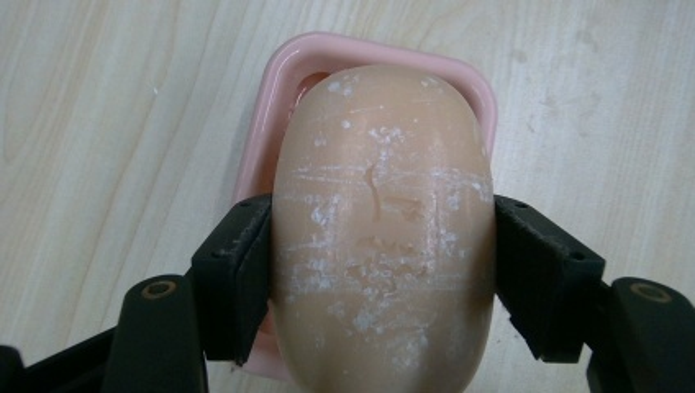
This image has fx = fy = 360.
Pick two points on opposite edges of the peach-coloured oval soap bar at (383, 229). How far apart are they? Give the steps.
True span ≈ 5.2 cm
Opposite edges: (272, 229), (494, 229)
Span in the image = 494 - 272 = 222 px
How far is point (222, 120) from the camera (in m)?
0.159
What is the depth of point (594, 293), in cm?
6.7
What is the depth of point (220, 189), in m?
0.156
